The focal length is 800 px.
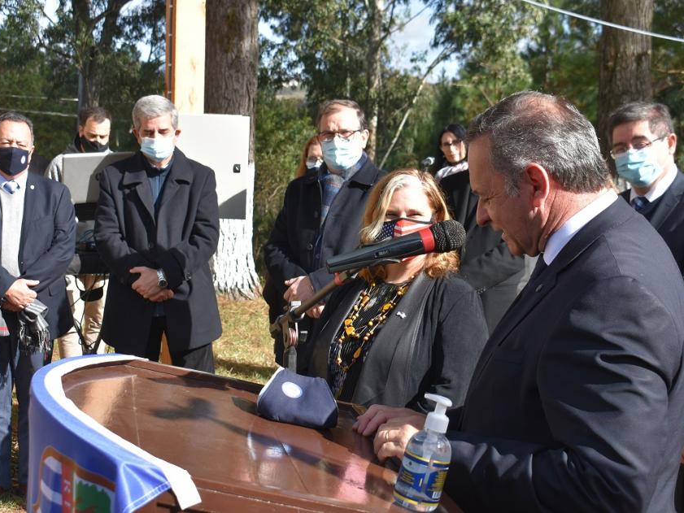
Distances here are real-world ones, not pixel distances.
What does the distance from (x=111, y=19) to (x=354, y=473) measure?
18.0 metres

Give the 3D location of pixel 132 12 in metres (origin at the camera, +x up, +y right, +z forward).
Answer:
(5.51, -4.74, 17.99)

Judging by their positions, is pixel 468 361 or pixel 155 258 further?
pixel 155 258

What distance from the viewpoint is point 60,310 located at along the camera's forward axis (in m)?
4.56

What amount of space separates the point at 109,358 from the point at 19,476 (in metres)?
2.51

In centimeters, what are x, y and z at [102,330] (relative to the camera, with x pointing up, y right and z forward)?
(-43, -139, 461)

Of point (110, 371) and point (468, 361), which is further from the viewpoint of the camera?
point (468, 361)

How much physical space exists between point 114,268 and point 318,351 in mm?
1975

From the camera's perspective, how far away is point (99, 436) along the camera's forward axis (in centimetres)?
143

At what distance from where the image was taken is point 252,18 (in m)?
8.79

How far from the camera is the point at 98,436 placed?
4.71 ft

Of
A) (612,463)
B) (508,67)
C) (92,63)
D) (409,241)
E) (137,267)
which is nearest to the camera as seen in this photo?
(612,463)

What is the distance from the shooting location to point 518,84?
24.7 metres

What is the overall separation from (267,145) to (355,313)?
18.0 meters

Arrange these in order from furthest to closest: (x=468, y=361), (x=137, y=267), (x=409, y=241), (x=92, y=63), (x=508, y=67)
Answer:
1. (x=508, y=67)
2. (x=92, y=63)
3. (x=137, y=267)
4. (x=468, y=361)
5. (x=409, y=241)

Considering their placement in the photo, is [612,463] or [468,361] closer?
[612,463]

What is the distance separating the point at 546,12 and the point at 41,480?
85.1 ft

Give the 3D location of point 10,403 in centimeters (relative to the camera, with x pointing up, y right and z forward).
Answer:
(-82, -184, 441)

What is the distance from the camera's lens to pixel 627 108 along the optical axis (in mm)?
4067

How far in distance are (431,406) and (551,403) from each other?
111 cm

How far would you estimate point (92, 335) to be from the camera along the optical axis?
639 cm

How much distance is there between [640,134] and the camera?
13.2 ft

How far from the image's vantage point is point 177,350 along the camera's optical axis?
4607 mm
